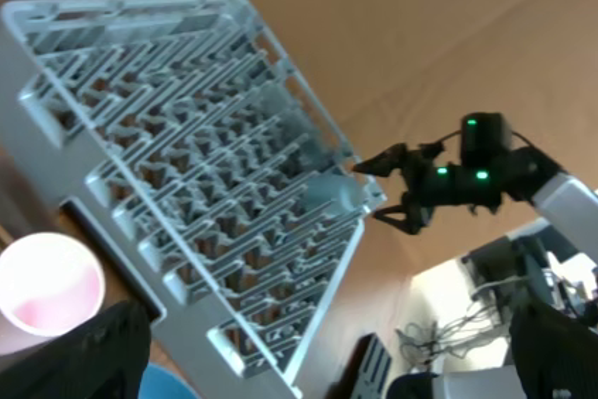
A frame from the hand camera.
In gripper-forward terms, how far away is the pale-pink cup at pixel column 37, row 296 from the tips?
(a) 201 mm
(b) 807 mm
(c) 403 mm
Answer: a
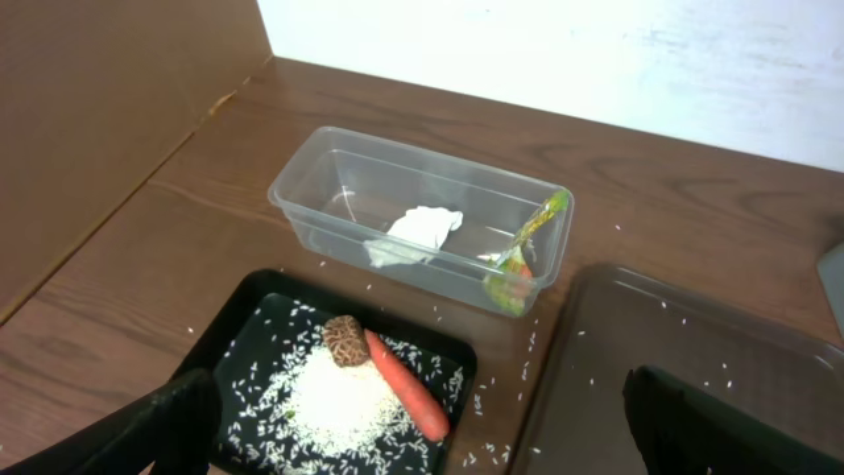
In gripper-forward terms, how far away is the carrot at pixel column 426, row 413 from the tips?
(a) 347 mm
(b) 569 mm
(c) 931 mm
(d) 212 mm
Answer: d
